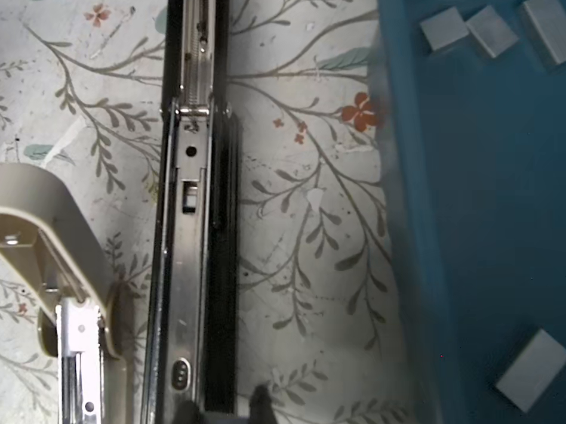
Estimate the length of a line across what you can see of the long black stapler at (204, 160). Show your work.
True size ≈ 2.8 cm
Endpoints: (162, 158), (238, 162)
Apparent size = √((238 − 162)² + (162 − 158)²) = 76 px
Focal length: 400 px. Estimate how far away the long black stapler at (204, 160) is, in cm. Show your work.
Distance from the camera = focal length × true size ÷ apparent size = 400 × 2.8 ÷ 76 = 14.7 cm
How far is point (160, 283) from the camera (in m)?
0.137
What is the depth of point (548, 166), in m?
0.152
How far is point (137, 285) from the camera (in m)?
0.165
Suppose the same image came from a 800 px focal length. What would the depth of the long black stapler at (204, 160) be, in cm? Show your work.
Distance from the camera = focal length × true size ÷ apparent size = 800 × 2.8 ÷ 76 = 29.5 cm
